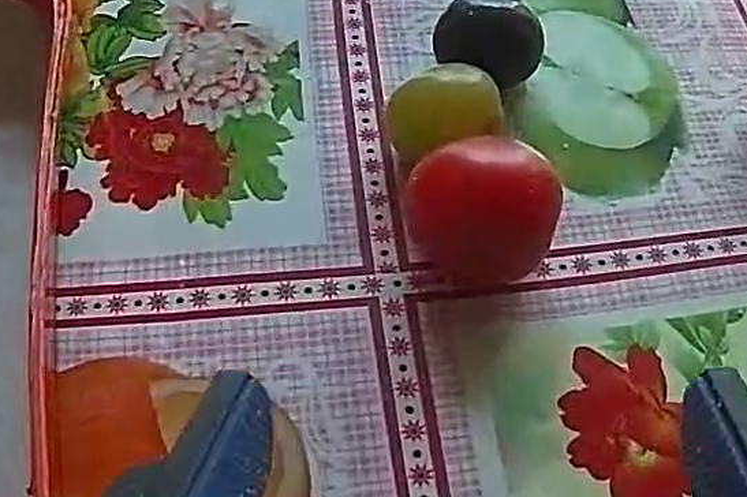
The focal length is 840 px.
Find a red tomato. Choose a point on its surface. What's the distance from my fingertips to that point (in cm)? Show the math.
Where the fingertips would meet: pixel (471, 388), depth ≈ 13.1 cm
Red tomato: pixel (482, 201), depth ≈ 16.8 cm
Ahead = object depth - fingertip depth = 16.8 - 13.1 = 3.7 cm
Right of the fingertips ≈ 0.2 cm
Down from the fingertips ≈ -2.8 cm
Distance = √(ahead² + right² + down²) = √(3.7² + 0.2² + (-2.8)²) = 4.6 cm
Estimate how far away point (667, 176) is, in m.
0.210
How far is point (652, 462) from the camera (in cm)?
16.6
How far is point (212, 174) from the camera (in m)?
0.193
